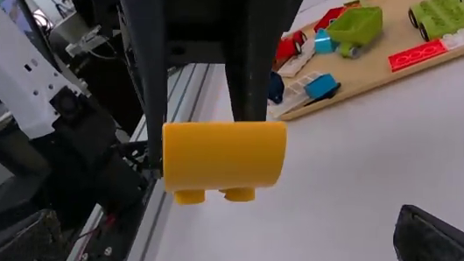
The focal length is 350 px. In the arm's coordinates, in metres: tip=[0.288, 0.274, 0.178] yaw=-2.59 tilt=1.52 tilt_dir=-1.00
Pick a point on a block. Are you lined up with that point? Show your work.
Block: at (223, 155)
Spot straight below the gripper: (228, 229)
Gap right in the image: about 0.010 m
Gap up in the image: about 0.003 m
Image right, in the arm's axes = (cos(yaw), sin(yaw)) = (cos(-2.59), sin(-2.59)) = (-0.852, -0.524)
Image up, in the arm's axes = (-sin(yaw), cos(yaw)) = (0.524, -0.852)
Move = gap right * image right + gap up * image up = 0.010 * (-0.852, -0.524) + 0.003 * (0.524, -0.852) = (-0.007, -0.008) m
Target = tip + move = (0.288, 0.274) + (-0.007, -0.008) = (0.281, 0.266) m
Distance to move = sqrt((-0.007)^2 + (-0.008)^2) = 0.011 m
Lined up (within 0.02 m)? 0.011 < 0.02, so yes
